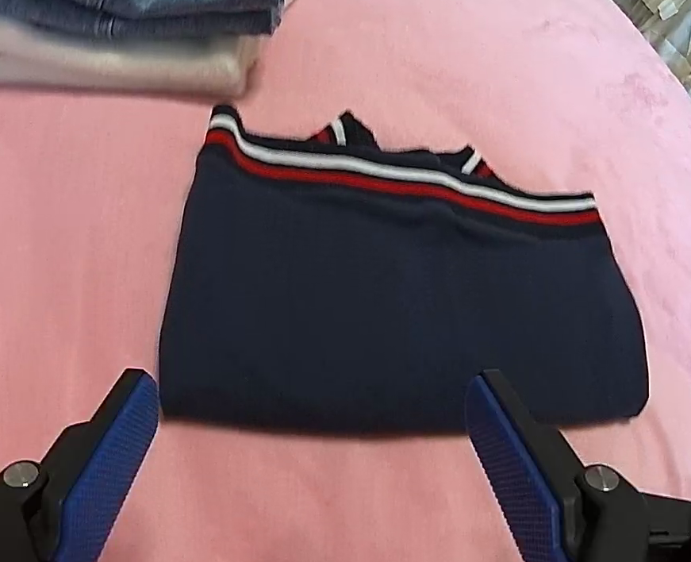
- How far does the camera sit from the spot at (282, 273)? Use a full sentence.
- From the viewpoint of this photo, the spot at (282, 273) is 26.6 cm away.
- How far does the camera sit from the spot at (636, 347)? Use a full sentence.
- From the viewpoint of this photo, the spot at (636, 347) is 29.4 cm away.
- How far does the camera sit from the spot at (268, 400)? Use a full sentence.
- From the viewpoint of this photo, the spot at (268, 400) is 23.0 cm away.
- How far does the camera sit from the spot at (293, 398)? Use a full sentence.
- From the viewpoint of this photo, the spot at (293, 398) is 23.5 cm away.
- How far does the camera sit from the spot at (642, 366)? Use a full sentence.
- From the viewpoint of this photo, the spot at (642, 366) is 29.2 cm away.
